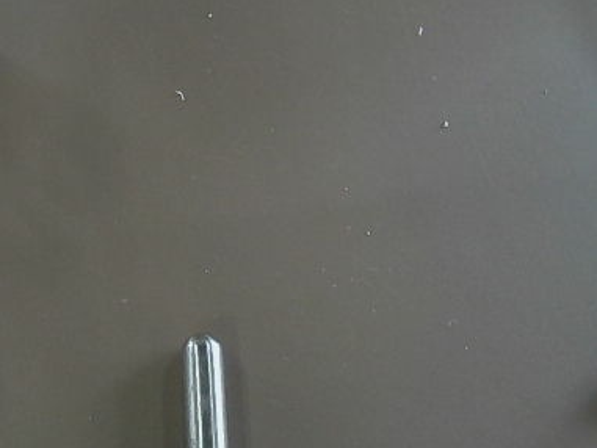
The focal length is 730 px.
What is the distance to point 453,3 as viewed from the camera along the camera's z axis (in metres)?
0.53

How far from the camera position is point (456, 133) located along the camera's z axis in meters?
0.50

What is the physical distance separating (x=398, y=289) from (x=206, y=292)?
0.12 m

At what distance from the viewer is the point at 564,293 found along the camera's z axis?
0.48 m

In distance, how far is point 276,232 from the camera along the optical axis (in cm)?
45.1

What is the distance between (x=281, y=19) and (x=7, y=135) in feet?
0.65

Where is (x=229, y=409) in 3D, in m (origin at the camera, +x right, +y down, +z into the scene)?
(-0.039, 0.106, 0.414)

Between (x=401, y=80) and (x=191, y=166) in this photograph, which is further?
(x=401, y=80)

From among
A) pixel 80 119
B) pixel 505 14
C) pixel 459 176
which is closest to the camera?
pixel 80 119

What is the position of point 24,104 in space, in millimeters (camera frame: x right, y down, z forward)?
(-171, -75, 443)

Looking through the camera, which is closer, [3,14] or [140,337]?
[140,337]

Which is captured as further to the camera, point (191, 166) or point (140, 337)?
point (191, 166)

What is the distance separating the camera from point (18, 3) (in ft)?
1.52

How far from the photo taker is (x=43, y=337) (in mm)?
404

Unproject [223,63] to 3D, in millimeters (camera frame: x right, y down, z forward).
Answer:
(-50, -106, 479)

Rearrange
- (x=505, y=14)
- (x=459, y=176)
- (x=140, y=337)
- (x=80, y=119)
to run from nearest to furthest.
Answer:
(x=140, y=337), (x=80, y=119), (x=459, y=176), (x=505, y=14)

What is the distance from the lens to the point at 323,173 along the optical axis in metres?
0.47

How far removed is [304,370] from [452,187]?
0.512 feet

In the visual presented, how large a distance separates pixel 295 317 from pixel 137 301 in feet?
0.31

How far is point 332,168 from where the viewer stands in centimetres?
47.2

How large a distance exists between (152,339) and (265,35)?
217 millimetres

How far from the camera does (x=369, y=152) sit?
1.576 feet

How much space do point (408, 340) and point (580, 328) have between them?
113 mm
